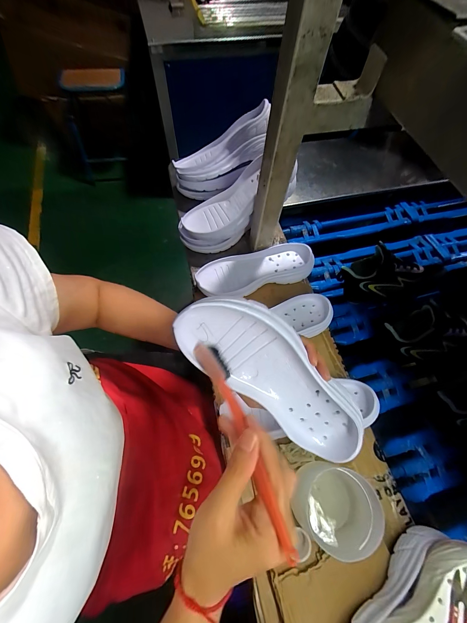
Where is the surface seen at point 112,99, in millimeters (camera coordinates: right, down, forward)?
(-774, -1351, 1618)

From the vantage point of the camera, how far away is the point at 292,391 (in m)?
0.285

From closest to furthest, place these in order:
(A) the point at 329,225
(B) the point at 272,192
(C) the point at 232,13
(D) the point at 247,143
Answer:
1. (B) the point at 272,192
2. (D) the point at 247,143
3. (A) the point at 329,225
4. (C) the point at 232,13

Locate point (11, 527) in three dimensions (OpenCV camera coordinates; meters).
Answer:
(-0.152, 0.148, 0.174)

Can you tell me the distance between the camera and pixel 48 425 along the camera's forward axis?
8.18 inches

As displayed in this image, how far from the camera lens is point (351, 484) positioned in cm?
37.1

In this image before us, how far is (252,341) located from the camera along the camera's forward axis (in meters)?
0.264

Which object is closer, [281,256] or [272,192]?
[272,192]

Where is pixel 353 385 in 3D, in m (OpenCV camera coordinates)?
(0.201, 0.124, 0.427)

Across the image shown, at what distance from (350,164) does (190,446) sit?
81.8cm

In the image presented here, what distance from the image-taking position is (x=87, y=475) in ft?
0.743

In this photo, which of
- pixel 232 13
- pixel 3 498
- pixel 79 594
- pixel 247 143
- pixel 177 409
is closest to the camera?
pixel 3 498

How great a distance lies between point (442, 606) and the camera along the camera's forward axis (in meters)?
0.294

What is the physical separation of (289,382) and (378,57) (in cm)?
38.6

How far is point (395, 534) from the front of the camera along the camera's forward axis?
1.205 feet

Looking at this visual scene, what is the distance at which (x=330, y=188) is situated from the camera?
682 mm

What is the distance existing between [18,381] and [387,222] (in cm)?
82.4

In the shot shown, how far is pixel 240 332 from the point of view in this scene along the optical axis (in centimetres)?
25.9

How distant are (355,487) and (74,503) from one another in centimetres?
35.8

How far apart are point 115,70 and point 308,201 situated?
5.056ft

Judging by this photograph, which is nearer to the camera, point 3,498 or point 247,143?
point 3,498

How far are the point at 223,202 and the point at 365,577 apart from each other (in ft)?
2.107

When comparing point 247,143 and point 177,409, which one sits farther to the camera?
point 247,143
